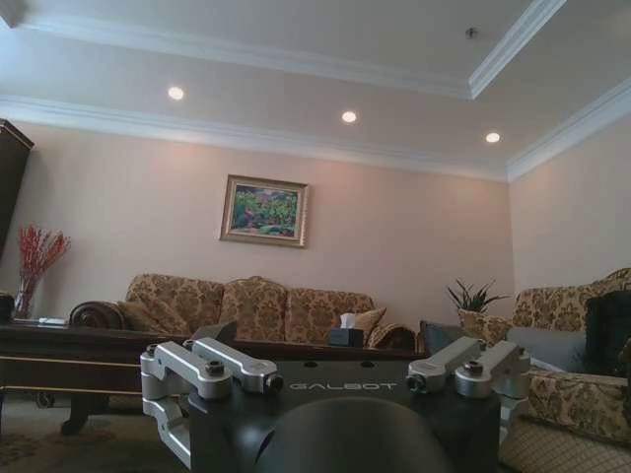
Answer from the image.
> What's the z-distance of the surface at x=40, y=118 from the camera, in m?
around 3.50 m
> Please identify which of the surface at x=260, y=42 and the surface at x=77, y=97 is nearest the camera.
the surface at x=260, y=42
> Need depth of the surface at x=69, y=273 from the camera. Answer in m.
around 3.22 m
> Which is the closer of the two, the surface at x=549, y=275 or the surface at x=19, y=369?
the surface at x=19, y=369
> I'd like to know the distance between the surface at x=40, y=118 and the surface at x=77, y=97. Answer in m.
around 0.42 m
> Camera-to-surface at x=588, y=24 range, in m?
around 2.31 m
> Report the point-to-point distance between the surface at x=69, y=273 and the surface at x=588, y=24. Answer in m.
around 4.14 m
